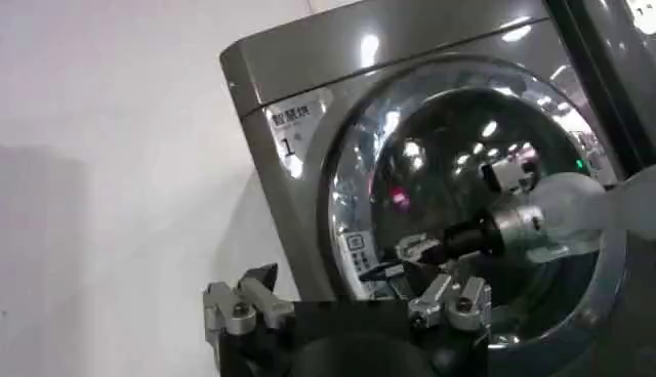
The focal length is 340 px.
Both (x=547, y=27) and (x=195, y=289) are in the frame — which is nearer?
(x=547, y=27)

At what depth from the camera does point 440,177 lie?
2.049ft

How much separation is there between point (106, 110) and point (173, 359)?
0.950 metres

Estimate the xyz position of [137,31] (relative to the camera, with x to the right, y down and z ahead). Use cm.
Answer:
(-77.2, -65.3, 135.5)

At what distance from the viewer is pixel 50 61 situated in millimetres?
1282

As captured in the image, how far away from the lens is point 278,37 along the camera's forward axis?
620 mm

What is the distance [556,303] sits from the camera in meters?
0.595

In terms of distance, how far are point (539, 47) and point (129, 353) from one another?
1465mm

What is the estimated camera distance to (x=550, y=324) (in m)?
0.578

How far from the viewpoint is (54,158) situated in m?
1.219

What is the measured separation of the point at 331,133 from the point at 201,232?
84.0 centimetres

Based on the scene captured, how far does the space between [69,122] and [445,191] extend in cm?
136.6

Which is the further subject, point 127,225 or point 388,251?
point 127,225

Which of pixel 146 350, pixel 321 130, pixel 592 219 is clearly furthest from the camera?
pixel 146 350

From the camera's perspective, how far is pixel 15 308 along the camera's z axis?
3.645 ft

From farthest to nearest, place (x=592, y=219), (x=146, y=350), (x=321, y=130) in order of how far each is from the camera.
(x=146, y=350) > (x=321, y=130) > (x=592, y=219)

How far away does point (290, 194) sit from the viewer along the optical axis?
1.908 feet

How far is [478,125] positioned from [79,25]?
1.537 m

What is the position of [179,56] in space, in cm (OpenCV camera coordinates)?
(-60.4, -55.1, 136.2)

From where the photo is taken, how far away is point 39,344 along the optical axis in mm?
1102

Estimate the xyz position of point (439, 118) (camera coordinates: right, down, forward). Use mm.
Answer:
(204, -138, 626)

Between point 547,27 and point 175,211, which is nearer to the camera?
point 547,27

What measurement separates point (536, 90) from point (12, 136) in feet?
5.352
